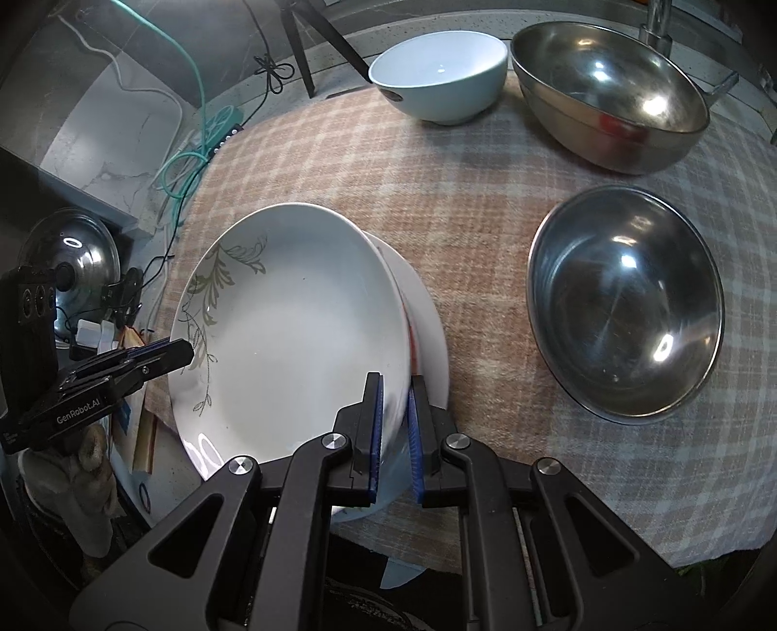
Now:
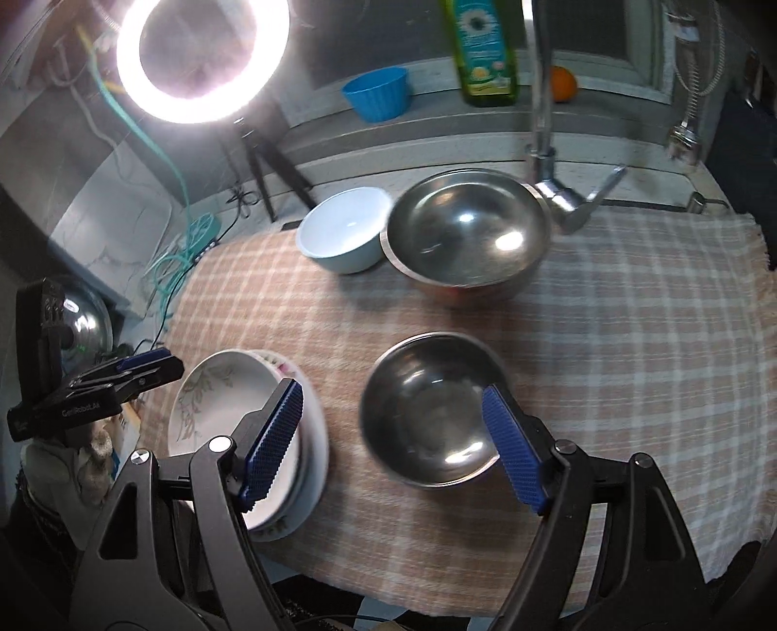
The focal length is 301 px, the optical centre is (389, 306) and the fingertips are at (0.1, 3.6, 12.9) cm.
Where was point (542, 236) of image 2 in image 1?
[698, 106]
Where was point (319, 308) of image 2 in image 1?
[402, 167]
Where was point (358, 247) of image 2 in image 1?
[466, 78]
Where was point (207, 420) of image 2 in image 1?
[226, 335]
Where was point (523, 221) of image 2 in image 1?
[665, 87]
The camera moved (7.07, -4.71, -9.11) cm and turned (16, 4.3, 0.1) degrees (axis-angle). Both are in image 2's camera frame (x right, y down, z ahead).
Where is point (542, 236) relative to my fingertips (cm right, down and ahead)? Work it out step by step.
In image 1: (698, 106)
Lens distortion: too large to triangulate
Estimated depth ≈ 21.4 cm
Right of the camera ≈ 12.3 cm
Down from the camera ≈ -5.6 cm
Offset = (right, down, depth) − fingertips = (12.3, -5.6, 21.4) − (0.1, 3.6, 12.9) = (12.2, -9.2, 8.5) cm
Is that point where the fingertips would close? no
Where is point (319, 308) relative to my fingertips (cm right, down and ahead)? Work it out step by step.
In image 1: (402, 167)
Lens distortion: small
With the camera's turn undone = (402, 167) rotated by (-16, -4.3, -0.1) degrees = (379, 260)
Shift in x = 379 − 319 = 60 px
Pixels from centre = 379 − 389 = -10 px
Depth = (focal length × move right − pixels from centre × move ahead) ÷ shift = (301 × 7.07 − (-10) × (-9.11)) ÷ 60 = (2128.07 − 91.1) ÷ 60 = 2036.97 ÷ 60 = 33.9 cm
Right of the camera ≈ -8.1 cm
Down from the camera ≈ 0.2 cm
Offset = (right, down, depth) − fingertips = (-8.1, 0.2, 33.9) − (0.1, 3.6, 12.9) = (-8.2, -3.4, 21.0) cm
Is that point where the fingertips would close? no
